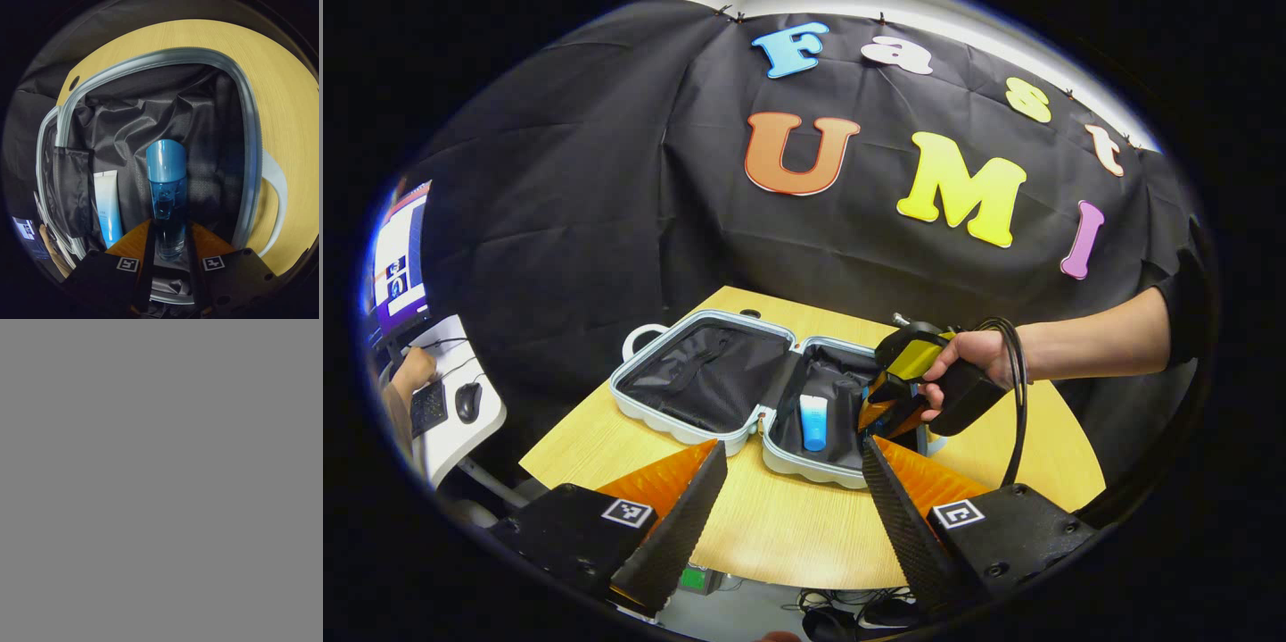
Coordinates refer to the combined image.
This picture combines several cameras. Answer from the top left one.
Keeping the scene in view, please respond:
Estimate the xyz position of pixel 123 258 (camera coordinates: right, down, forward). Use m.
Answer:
(-0.024, 0.069, 0.064)

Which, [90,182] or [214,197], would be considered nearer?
[214,197]

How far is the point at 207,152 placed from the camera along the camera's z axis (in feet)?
0.431

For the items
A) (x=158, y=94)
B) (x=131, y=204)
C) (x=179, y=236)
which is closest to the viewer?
(x=179, y=236)

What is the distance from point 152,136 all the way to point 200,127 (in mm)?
56

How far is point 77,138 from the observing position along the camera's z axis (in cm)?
19.5

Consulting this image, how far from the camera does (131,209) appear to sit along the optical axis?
0.178 meters

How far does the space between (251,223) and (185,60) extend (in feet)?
0.504

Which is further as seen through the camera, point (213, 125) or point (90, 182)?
point (90, 182)

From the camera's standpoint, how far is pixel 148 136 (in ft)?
0.533

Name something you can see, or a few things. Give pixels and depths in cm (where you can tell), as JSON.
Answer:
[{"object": "tube", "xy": [107, 206], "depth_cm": 18.2}, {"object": "clear blue bottle", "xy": [166, 186]}]

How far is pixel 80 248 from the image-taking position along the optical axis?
0.171 metres

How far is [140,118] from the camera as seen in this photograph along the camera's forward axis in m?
0.167

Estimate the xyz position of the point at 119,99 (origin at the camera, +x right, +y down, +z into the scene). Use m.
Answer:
(-0.055, -0.091, 0.170)

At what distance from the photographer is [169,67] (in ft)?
0.339

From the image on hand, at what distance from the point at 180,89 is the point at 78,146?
0.173m

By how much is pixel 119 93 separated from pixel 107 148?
8.8cm

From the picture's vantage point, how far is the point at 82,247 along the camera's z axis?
0.575 ft
